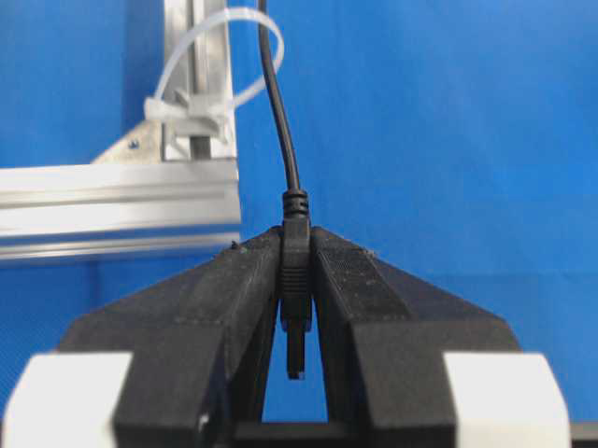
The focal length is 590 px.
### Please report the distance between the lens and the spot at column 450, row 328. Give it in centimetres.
Around 7.3 centimetres.

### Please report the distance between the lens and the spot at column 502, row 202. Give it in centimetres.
Around 27.8 centimetres.

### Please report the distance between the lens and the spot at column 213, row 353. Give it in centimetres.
Around 6.8 centimetres.

